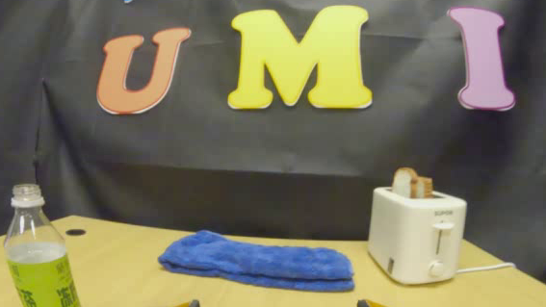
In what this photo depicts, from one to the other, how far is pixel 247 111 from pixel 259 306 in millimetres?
515

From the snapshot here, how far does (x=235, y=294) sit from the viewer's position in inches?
16.79

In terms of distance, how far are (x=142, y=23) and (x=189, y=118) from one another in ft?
1.485

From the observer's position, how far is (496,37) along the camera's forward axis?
56.8 cm

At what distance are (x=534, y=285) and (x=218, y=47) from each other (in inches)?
37.56

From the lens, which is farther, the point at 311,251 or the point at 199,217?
the point at 199,217

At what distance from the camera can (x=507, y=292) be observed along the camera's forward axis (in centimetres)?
36.0

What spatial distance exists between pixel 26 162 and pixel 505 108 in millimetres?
1465

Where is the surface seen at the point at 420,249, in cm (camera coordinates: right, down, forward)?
(23.5, 17.3, 43.7)

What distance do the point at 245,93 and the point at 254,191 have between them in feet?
0.897

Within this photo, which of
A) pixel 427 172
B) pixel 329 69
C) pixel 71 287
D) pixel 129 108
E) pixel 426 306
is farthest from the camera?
pixel 129 108

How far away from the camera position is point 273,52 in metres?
0.759

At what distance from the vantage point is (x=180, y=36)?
835 millimetres

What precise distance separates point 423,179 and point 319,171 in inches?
9.77

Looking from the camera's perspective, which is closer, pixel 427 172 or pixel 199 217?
pixel 427 172

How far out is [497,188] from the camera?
23.63 inches

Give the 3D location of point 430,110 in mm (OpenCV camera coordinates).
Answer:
(357, -117, 640)

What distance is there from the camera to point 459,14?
59.9cm

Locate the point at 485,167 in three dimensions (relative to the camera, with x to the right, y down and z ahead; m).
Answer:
(0.498, 0.031, 0.609)

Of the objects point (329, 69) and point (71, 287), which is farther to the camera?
point (329, 69)

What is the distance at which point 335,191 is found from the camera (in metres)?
0.699

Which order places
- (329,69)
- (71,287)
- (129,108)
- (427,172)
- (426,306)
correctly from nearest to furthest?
(71,287) < (426,306) < (427,172) < (329,69) < (129,108)

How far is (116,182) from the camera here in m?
0.825
